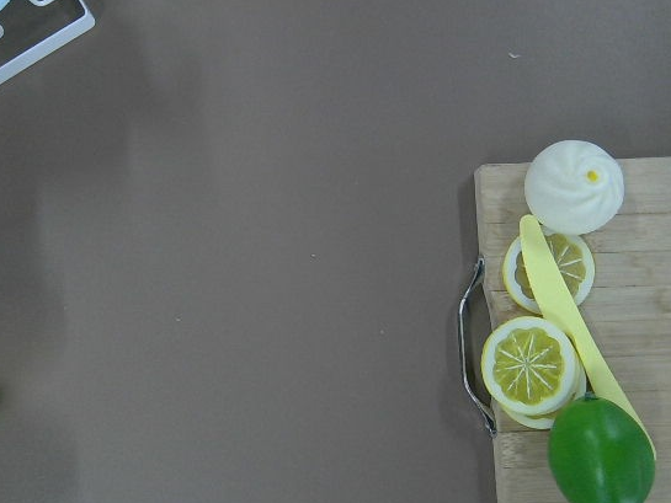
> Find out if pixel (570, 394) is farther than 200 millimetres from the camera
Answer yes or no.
Yes
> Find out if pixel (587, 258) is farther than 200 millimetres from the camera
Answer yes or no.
Yes
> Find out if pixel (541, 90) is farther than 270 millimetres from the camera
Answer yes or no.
Yes
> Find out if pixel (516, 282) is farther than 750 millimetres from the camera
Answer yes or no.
No
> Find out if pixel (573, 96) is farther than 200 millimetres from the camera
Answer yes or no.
Yes
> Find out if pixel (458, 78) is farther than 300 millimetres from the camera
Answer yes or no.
Yes
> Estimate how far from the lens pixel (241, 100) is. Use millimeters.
404 millimetres
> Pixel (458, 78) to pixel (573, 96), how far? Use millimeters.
81 millimetres
